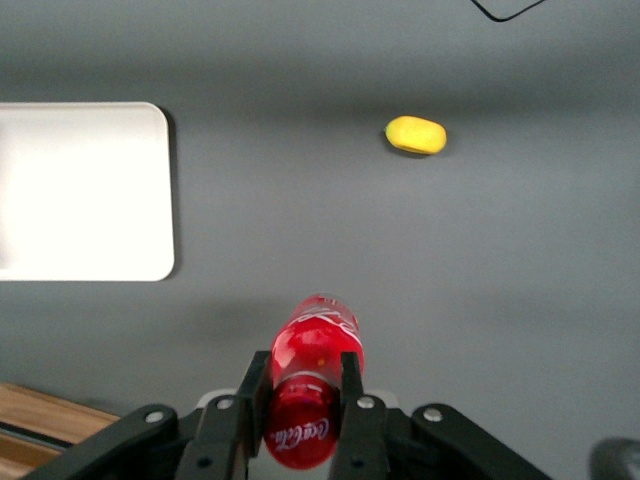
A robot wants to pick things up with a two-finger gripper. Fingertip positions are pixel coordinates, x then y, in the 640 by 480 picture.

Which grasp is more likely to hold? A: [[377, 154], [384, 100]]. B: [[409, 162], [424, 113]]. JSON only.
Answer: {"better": "B", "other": "slips"}

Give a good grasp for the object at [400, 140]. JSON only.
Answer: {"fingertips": [[407, 158], [419, 115]]}

